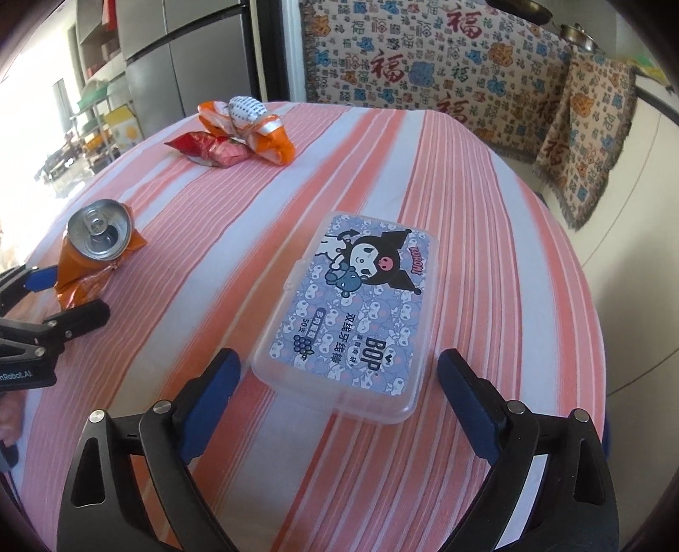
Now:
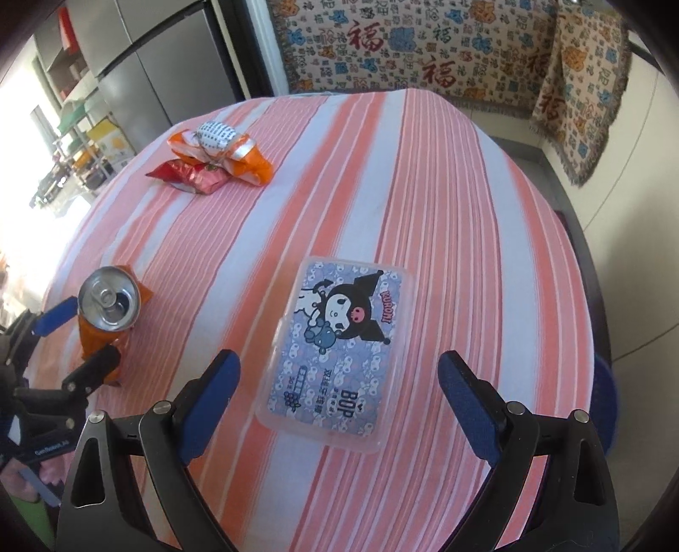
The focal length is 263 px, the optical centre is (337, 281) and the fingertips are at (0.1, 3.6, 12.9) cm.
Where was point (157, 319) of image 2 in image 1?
[148, 269]
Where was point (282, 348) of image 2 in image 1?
[297, 288]
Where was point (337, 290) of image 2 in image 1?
[364, 240]
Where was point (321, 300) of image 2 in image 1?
[346, 247]
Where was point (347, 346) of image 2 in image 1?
[373, 292]
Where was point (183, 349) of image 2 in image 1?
[170, 301]
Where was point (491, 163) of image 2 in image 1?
[503, 178]
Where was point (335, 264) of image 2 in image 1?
[361, 219]
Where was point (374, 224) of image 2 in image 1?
[392, 209]
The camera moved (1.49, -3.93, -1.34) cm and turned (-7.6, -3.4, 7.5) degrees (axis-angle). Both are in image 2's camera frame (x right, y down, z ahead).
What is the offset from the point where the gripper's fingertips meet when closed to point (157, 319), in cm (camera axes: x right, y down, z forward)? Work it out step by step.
Same point in image 1: (148, 269)
Lens distortion: too large to triangulate
Depth: about 16.6 cm
Right of the camera: about -13.8 cm
Down from the camera: about 2.9 cm
Offset = (right, down, depth) - fingertips = (-13.8, 2.9, 16.6) - (0.1, 3.6, 12.9) = (-13.9, -0.7, 3.7) cm
If I closed now, would that point be between the fingertips? no
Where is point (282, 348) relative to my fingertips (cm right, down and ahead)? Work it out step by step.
Same point in image 1: (297, 288)
Lens distortion: small
Corrected for the turn = (297, 288) rotated by (7.6, 3.4, -7.5) degrees = (312, 257)
Disparity in y = 257 - 348 = -91 px
Pixels from centre = 257 - 281 = -24 px
Depth = (focal length * move down - pixels from centre * move ahead) / disparity = (263 * (-3.93) - (-24) * (-1.34)) / (-91) = (-1033.59 - 32.16) / (-91) = -1065.75 / (-91) = 11.7 cm
Right of the camera = (x - centre x) * depth / focal length = (282 - 337) * 11.7 / 263 = -2.4 cm
Down from the camera = (y - centre y) * depth / focal length = (348 - 281) * 11.7 / 263 = 3.0 cm
Offset = (right, down, depth) - fingertips = (-2.4, 3.0, 11.7) - (0.1, 3.6, 12.9) = (-2.5, -0.6, -1.2) cm
If I closed now, would that point be between the fingertips? maybe
